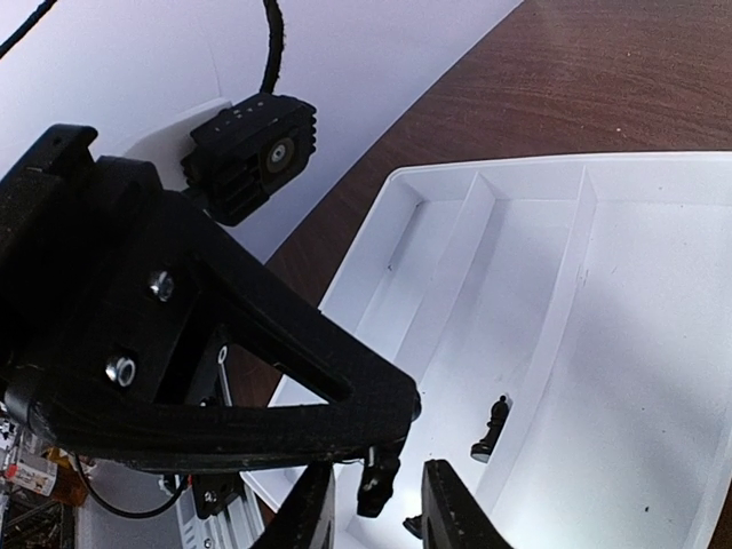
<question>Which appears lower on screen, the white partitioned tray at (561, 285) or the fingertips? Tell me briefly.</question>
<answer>In the image, the fingertips appear lower than the white partitioned tray at (561, 285).</answer>
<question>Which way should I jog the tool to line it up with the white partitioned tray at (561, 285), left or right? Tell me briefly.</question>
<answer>Confirmed: right.</answer>
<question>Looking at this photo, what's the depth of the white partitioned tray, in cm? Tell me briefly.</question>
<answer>About 19.1cm from the camera.</answer>
